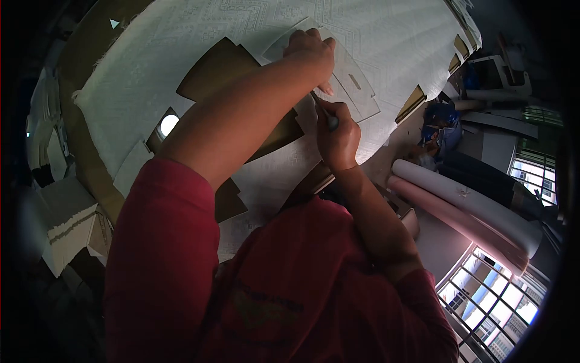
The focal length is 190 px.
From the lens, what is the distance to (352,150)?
0.314 metres

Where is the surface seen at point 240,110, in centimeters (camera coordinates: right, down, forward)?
(-4.0, -5.6, 14.7)

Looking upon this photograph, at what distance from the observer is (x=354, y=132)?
29.0 centimetres

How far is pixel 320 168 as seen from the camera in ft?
1.476

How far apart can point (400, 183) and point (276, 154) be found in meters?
1.298

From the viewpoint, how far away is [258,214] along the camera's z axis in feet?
1.221

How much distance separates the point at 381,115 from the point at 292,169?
9.88 inches

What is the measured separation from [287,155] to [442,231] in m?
1.604

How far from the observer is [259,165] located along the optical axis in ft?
1.229

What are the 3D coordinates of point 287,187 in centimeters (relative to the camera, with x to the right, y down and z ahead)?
(0.0, 2.2, 38.3)

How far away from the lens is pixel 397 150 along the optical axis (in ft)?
4.739

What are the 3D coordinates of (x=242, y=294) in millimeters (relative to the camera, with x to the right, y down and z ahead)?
(-43, 115, 151)

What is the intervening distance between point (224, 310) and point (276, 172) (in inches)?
11.17

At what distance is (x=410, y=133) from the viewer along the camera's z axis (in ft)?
4.780

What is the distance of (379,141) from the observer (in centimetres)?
39.8

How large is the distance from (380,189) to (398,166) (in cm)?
27.7

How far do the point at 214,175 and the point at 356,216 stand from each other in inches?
10.52

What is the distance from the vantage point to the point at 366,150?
15.76 inches
